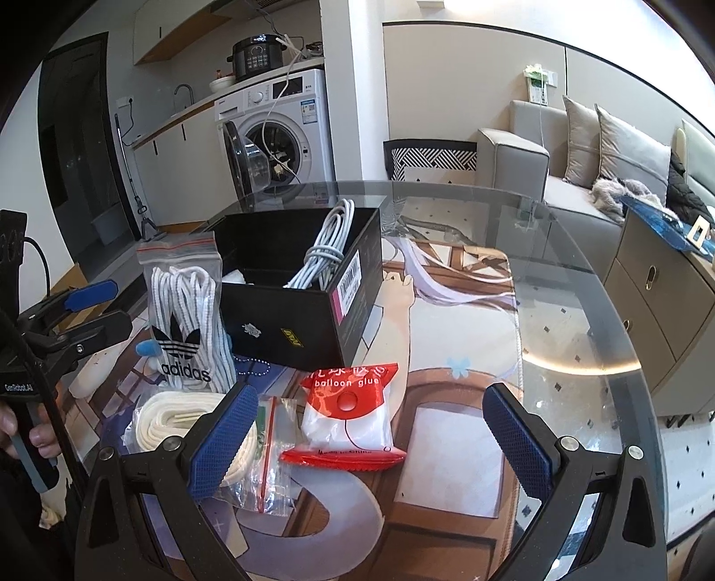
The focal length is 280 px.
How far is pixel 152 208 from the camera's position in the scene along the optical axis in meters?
1.627

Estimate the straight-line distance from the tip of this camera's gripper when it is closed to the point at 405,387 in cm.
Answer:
5.2

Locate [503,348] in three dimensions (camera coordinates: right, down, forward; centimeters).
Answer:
(10.1, 2.9, 19.0)

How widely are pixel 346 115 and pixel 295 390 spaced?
3.725 ft

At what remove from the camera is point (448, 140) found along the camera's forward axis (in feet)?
4.278

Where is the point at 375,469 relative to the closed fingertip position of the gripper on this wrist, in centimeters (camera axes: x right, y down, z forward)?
(0.1, 5.2, 0.4)

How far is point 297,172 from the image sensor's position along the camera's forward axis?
1.109 meters

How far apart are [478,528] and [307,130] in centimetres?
127.3

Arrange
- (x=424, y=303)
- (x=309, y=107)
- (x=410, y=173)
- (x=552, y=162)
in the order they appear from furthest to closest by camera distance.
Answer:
(x=410, y=173) → (x=552, y=162) → (x=309, y=107) → (x=424, y=303)

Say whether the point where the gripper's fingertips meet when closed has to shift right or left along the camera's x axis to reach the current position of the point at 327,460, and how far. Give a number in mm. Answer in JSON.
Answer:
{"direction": "left", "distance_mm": 24}

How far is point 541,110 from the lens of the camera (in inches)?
35.51

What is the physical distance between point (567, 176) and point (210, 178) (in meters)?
1.996

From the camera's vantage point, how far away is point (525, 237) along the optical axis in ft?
1.135

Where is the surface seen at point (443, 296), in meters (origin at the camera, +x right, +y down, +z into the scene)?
(0.065, -0.012, 0.241)

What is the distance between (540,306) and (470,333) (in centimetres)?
8.8

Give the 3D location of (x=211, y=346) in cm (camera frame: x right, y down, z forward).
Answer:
(-9.5, 2.2, 14.3)

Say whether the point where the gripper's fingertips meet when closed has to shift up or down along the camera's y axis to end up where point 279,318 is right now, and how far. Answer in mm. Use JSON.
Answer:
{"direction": "up", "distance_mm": 31}

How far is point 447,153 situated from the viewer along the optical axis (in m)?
1.348

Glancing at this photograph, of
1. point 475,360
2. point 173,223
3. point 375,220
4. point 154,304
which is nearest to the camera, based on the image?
point 154,304

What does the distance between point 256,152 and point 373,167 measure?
1.891 feet

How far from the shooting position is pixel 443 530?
10.3 cm

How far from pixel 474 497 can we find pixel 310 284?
0.170 meters

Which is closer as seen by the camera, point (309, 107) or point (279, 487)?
point (279, 487)

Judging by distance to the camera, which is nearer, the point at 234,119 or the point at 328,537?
the point at 328,537

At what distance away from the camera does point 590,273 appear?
0.260m

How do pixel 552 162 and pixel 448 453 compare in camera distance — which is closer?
pixel 448 453

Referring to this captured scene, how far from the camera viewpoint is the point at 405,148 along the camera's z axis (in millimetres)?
1384
